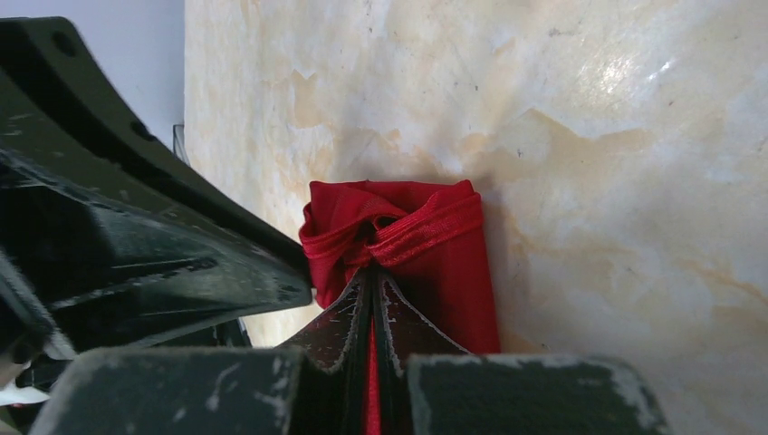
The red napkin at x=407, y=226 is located 42 millimeters from the end effector's fingertips.
